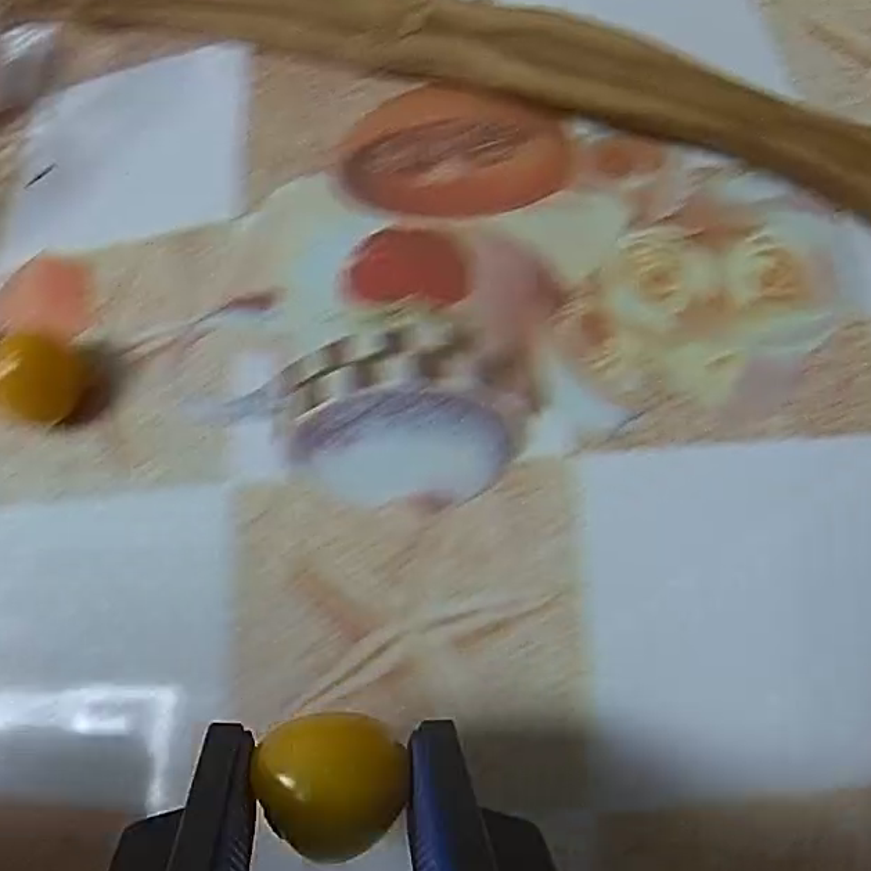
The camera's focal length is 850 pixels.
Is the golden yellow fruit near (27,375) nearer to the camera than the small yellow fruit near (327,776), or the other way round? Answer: The small yellow fruit.
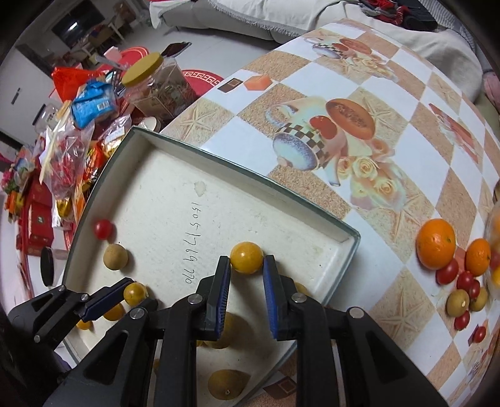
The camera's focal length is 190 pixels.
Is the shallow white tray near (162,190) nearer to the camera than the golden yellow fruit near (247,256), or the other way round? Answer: The golden yellow fruit.
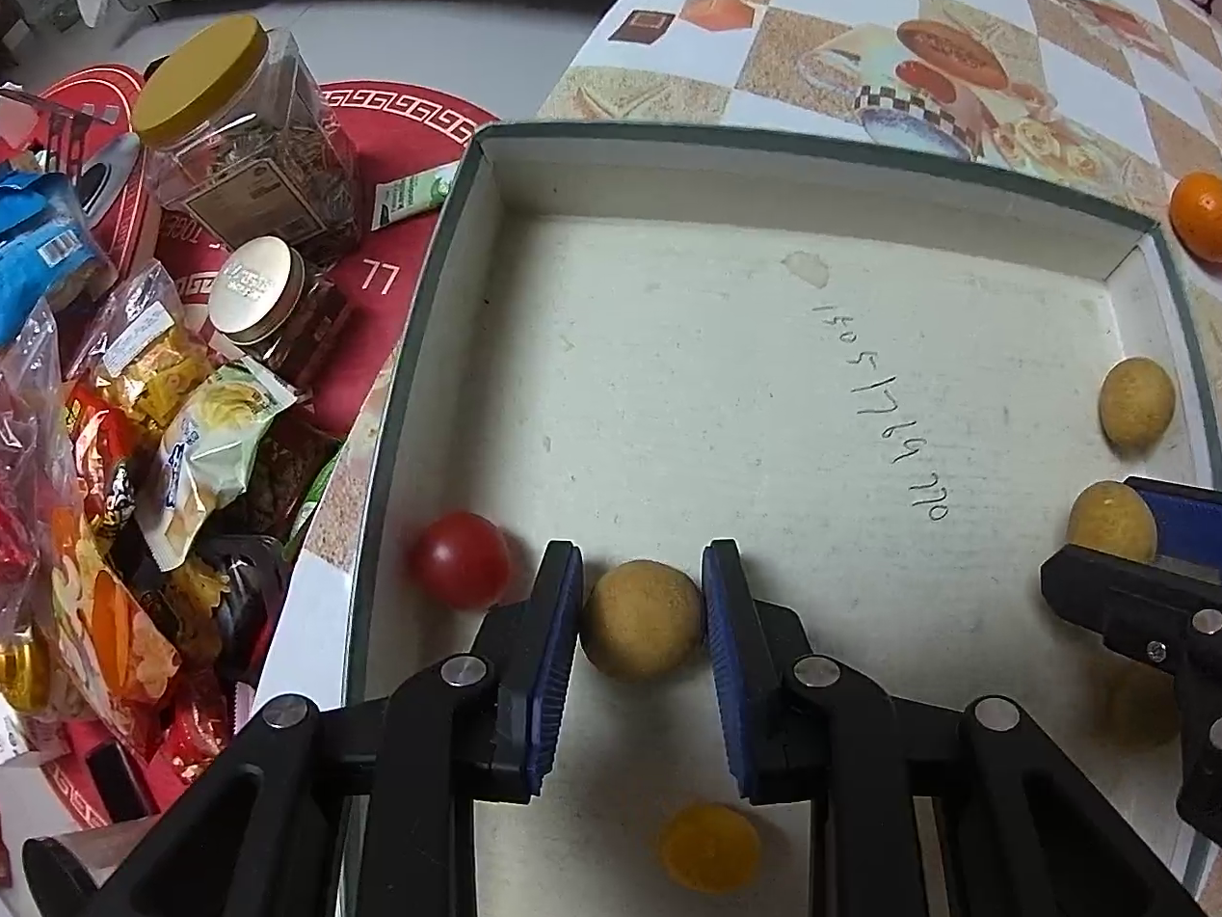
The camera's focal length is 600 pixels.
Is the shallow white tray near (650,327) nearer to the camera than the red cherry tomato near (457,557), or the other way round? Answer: The red cherry tomato.
